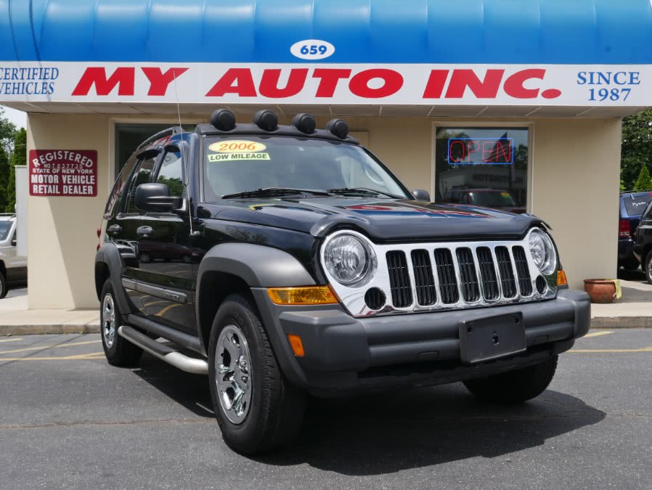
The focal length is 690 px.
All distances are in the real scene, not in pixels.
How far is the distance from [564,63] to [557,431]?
262 inches

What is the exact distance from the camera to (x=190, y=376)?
5.93 meters

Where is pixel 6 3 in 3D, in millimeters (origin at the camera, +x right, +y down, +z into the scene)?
(-4397, -3324, 9438)

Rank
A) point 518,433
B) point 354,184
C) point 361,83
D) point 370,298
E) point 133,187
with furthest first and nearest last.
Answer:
1. point 361,83
2. point 133,187
3. point 354,184
4. point 518,433
5. point 370,298

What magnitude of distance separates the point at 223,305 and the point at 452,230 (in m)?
1.32

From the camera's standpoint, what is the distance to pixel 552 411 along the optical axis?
456 cm

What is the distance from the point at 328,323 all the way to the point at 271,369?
1.48 feet

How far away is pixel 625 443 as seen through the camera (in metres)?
3.94

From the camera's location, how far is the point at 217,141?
482 centimetres

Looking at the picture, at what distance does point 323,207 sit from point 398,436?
4.72ft

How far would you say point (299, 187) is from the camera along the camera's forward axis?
15.4ft

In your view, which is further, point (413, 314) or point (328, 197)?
point (328, 197)

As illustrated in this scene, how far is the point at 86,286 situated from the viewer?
10.6m

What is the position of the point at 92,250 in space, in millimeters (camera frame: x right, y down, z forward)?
(-3613, 79, 10625)

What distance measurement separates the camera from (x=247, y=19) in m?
9.43

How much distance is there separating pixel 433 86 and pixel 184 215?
5699mm

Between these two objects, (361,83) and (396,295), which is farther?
(361,83)

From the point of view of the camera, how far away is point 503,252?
3.83 meters

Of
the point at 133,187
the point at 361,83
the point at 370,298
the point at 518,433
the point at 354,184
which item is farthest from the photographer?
the point at 361,83

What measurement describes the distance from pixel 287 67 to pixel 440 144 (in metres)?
2.90

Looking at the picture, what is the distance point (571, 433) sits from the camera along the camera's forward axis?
4098 millimetres

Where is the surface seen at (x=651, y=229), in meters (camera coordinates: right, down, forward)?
(6.42, -0.31, 13.53)

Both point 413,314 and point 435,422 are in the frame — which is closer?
point 413,314
